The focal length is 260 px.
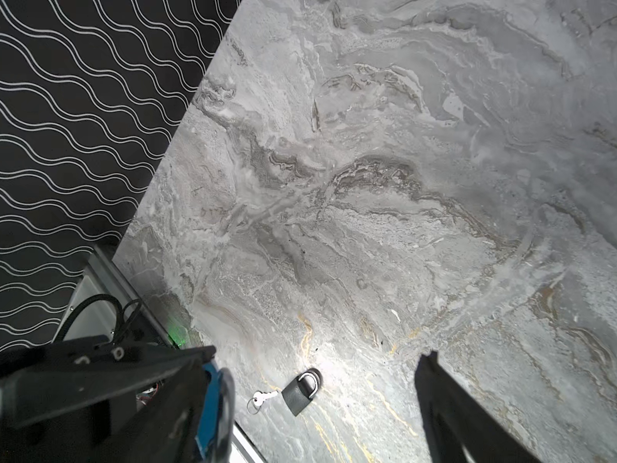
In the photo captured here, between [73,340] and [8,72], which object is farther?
[8,72]

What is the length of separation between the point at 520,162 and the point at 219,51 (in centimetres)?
54.2

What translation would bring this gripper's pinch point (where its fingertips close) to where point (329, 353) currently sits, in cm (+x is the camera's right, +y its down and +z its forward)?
(2.7, 9.5, 23.3)

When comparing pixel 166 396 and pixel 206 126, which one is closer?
pixel 166 396

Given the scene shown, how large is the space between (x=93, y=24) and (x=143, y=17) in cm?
8.2

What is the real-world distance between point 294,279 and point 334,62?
316mm

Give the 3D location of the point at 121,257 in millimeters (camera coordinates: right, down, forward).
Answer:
(-382, 50, 533)

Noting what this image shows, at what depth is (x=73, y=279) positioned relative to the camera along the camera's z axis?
565mm

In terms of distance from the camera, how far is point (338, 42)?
398 mm

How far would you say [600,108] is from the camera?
25.4cm

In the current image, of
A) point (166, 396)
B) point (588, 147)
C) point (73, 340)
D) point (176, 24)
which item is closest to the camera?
point (166, 396)

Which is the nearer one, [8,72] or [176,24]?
[8,72]

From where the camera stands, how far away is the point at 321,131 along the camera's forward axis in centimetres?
38.4

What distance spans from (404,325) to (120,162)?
0.599 metres

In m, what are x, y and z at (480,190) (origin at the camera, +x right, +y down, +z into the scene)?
(0.193, -0.044, 0.287)

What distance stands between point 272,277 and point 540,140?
1.161 ft

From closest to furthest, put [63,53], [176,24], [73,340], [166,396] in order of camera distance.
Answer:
1. [166,396]
2. [73,340]
3. [63,53]
4. [176,24]

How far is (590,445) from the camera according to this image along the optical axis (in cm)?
22.4

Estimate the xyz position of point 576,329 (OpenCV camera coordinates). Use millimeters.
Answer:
(247, 84, 238)

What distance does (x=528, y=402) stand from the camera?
24.4 centimetres

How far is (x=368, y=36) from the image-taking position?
1.236ft

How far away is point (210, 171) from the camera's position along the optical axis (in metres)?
0.467

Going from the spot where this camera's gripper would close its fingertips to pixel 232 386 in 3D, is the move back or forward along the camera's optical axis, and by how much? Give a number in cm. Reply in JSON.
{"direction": "forward", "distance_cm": 3.0}

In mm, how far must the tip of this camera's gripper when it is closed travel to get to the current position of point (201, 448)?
64

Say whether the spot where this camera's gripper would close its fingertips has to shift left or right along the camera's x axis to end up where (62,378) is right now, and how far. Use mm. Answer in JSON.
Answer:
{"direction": "left", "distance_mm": 108}

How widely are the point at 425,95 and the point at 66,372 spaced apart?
15.84 inches

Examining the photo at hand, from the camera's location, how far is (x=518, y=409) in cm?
24.7
